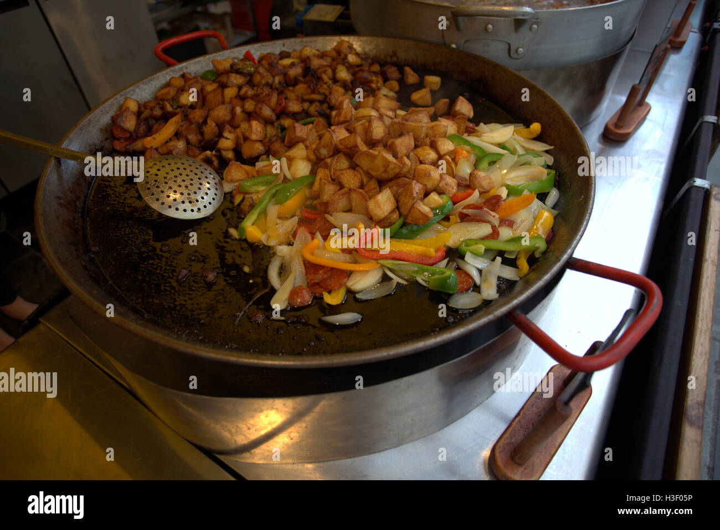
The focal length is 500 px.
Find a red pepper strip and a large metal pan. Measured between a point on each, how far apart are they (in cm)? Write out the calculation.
Red pepper strip: at (404, 256), depth ~ 63.2 cm
Large metal pan: at (324, 381), depth ~ 53.2 cm
Difference across the image ~ 16.4 cm
Depth difference = 63.2 - 53.2 = 10.0 cm
Straight-line distance = sqrt(difference across the image**2 + depth difference**2) = sqrt(16.4**2 + 10.0**2) = 19.2 cm
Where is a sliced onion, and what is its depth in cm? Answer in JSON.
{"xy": [467, 232], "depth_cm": 65.3}
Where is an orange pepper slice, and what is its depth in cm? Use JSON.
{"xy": [333, 261], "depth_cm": 61.8}
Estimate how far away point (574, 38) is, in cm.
82.8
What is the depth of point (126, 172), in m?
0.77
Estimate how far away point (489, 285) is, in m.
0.61
